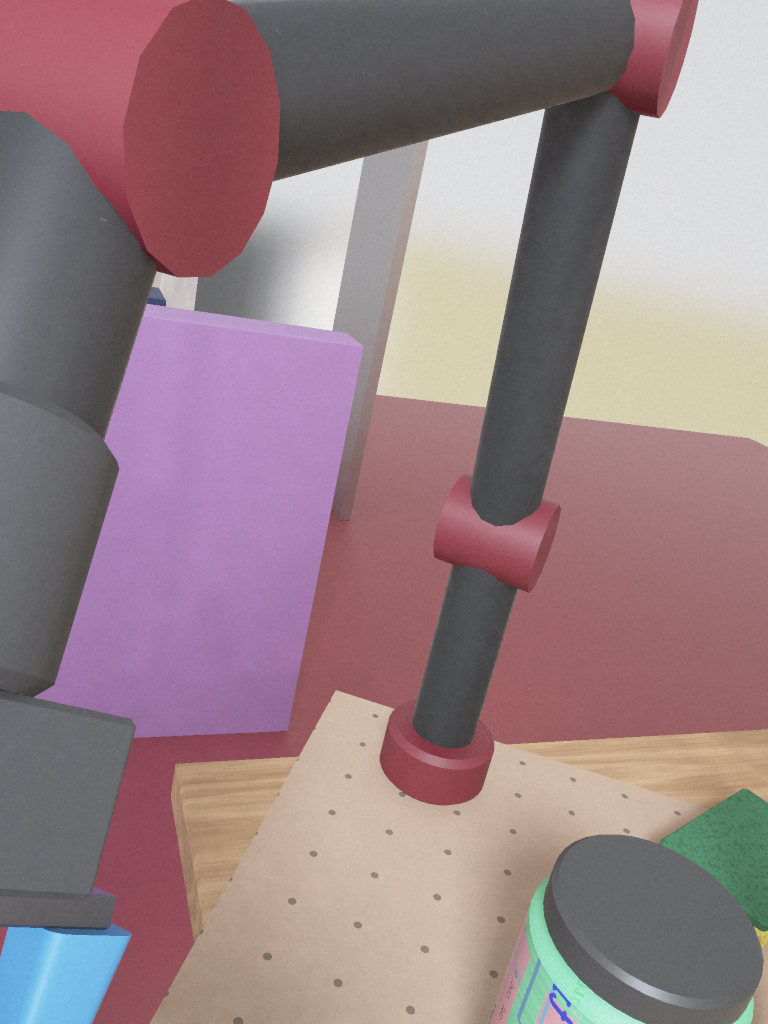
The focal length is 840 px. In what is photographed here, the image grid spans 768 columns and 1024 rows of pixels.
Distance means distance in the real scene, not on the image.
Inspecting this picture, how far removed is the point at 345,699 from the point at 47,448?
0.49 meters

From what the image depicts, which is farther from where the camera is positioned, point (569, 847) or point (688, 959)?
point (569, 847)

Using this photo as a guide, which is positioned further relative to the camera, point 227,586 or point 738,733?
point 227,586

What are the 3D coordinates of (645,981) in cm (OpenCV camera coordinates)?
(8.1, 14.6, 26.1)

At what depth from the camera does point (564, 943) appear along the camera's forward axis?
0.28 meters

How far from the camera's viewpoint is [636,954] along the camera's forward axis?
0.887 ft

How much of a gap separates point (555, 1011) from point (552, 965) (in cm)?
1.4

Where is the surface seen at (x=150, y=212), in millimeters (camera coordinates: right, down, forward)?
(-44, -56, 159)

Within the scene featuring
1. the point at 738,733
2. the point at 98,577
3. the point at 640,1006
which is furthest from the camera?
the point at 98,577

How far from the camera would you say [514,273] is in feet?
1.32

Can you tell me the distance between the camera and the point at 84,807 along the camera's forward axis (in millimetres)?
147

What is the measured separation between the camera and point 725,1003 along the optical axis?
10.29 inches

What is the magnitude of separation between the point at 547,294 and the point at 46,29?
27.4cm

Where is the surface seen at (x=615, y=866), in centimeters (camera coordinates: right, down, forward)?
(8.4, 12.9, 30.6)

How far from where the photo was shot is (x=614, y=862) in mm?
308

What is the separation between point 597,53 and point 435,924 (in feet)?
1.32

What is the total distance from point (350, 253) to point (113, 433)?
1.93m

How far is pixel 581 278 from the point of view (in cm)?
38.6

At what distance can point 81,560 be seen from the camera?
14.7 cm

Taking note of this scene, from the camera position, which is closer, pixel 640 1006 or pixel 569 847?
pixel 640 1006

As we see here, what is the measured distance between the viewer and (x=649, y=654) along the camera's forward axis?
2683 millimetres

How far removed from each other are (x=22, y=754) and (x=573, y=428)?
542.6 centimetres

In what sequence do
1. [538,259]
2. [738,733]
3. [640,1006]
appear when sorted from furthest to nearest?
[738,733], [538,259], [640,1006]
